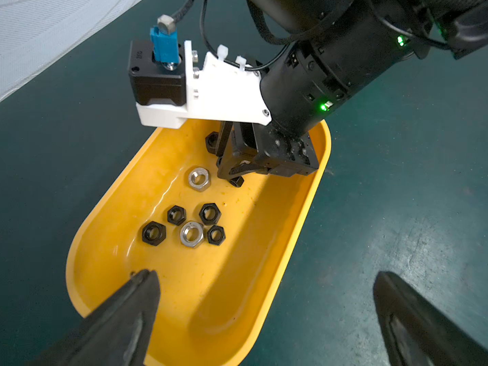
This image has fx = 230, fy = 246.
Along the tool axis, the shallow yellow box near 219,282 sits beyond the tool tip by nine centimetres.
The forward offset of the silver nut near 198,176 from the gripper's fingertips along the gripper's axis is seventeen centimetres.
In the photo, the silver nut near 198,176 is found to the left of the gripper.
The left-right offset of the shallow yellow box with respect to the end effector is five centimetres left.
